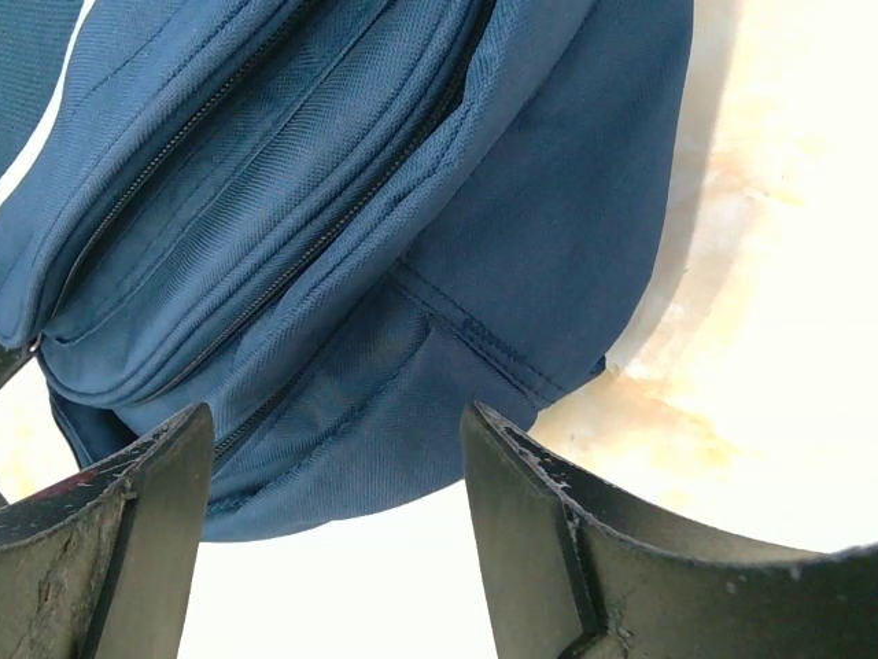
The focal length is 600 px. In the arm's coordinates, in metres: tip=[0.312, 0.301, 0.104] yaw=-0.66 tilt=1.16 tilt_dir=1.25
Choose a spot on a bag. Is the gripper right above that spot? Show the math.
Bag: pixel (307, 202)
Going straight down, the gripper lands at: (375, 417)
Offset right in the picture: about 0.003 m
Offset up in the picture: about 0.050 m
Picture right, in the arm's axes = (cos(yaw), sin(yaw)) = (cos(-0.66), sin(-0.66)) = (0.790, -0.613)
Picture up, in the arm's axes = (-sin(yaw), cos(yaw)) = (0.613, 0.790)
Move = offset right * picture right + offset up * picture up = 0.003 * (0.790, -0.613) + 0.050 * (0.613, 0.790) = (0.033, 0.038) m
New position = tip + move = (0.312, 0.301) + (0.033, 0.038) = (0.345, 0.339) m
Distance to move = sqrt(0.033^2 + 0.038^2) = 0.050 m
Lined up (within 0.02 m)? 0.050 >= 0.02, so no
